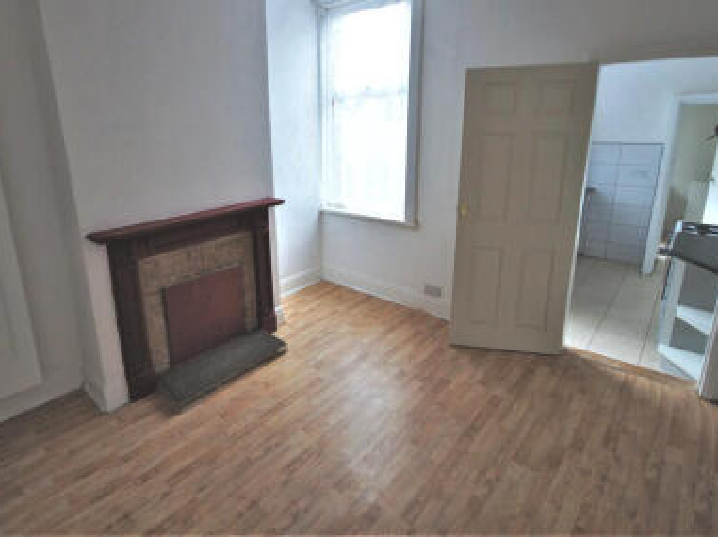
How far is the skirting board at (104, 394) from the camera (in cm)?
237.5
